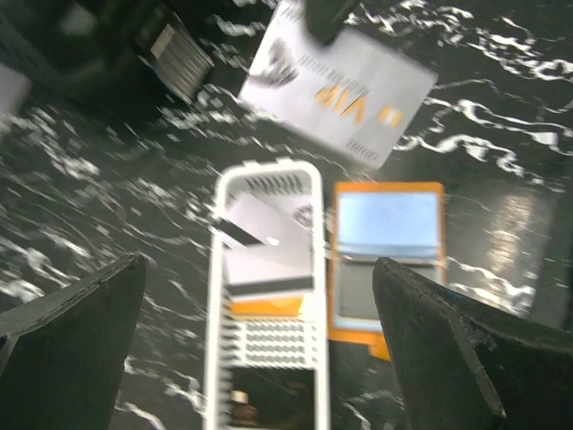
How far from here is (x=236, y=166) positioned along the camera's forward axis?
45.0 cm

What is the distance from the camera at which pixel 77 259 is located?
45.8 cm

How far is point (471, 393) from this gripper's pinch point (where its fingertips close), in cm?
8.5

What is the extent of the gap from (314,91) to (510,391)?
0.521 ft

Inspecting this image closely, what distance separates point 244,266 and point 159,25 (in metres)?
0.277

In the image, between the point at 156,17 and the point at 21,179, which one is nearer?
the point at 156,17

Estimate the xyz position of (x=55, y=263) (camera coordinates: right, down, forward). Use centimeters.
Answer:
(-28.9, 6.1, 46.3)

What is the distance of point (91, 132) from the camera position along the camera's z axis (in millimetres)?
512

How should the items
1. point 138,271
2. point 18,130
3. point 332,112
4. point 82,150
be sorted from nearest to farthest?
point 138,271 → point 332,112 → point 82,150 → point 18,130

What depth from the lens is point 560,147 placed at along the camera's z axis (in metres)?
0.382

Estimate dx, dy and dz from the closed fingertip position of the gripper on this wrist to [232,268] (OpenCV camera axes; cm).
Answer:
(-4.2, 3.4, 23.1)

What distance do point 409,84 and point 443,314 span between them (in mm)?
134

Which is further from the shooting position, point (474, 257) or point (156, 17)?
point (156, 17)

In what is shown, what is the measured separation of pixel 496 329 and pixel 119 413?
42.5 cm

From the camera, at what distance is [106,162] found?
49.2 centimetres

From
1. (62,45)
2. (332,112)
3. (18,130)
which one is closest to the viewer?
(332,112)

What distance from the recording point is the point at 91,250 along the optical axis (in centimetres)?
45.8

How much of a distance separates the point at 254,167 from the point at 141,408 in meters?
0.276

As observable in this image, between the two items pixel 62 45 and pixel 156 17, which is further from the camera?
pixel 156 17

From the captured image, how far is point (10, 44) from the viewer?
1.224 ft

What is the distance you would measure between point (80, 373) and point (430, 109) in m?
0.414

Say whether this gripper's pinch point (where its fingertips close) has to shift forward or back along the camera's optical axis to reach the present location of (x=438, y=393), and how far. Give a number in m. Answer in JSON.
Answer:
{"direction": "back", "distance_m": 0.051}

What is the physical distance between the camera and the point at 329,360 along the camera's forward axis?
368mm

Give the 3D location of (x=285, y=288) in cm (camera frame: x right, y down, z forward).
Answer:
(-0.2, 7.1, 37.5)

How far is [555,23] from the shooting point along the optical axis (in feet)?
1.379

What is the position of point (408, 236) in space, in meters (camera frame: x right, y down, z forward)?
(0.116, 0.020, 0.376)

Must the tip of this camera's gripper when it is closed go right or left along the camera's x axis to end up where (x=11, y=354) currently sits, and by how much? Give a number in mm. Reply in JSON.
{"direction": "left", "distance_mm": 39}
